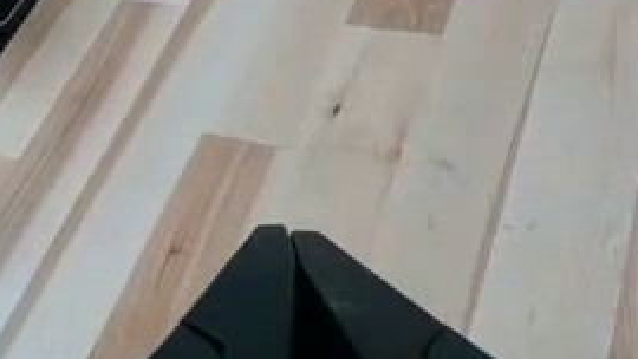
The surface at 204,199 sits 32.8 cm from the camera.
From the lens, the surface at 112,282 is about 31.3 cm away.
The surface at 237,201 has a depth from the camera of 32.4 cm.
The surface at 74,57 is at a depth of 39.1 cm.
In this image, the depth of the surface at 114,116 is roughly 36.3 cm.
